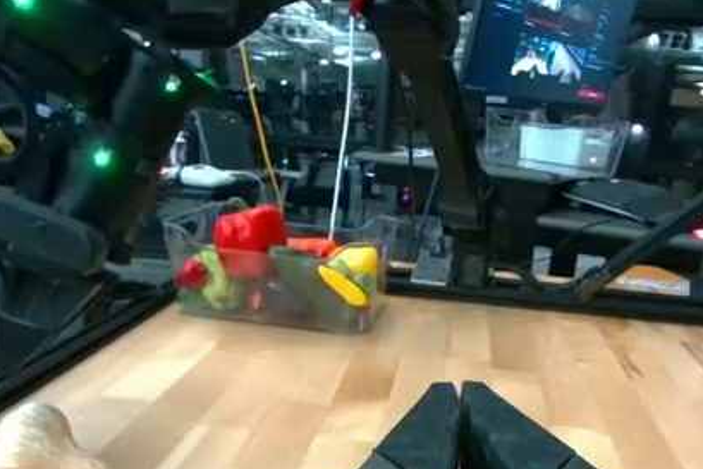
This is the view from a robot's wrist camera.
Suppose a caption reads 'the white garlic appears on the right side of the red pepper @ column 250, row 231'. Is the caption correct?
Answer: no
If the red pepper @ column 250, row 231 were exchanged with the white garlic, would the red pepper @ column 250, row 231 have to travel leftward in the camera's view?
Answer: yes
Treated as a south-up map, would the white garlic lie to the south of the red pepper @ column 250, row 231?
Answer: no
If someone said the white garlic is farther from the camera than the red pepper @ column 250, row 231, would they be right or wrong?
Answer: wrong
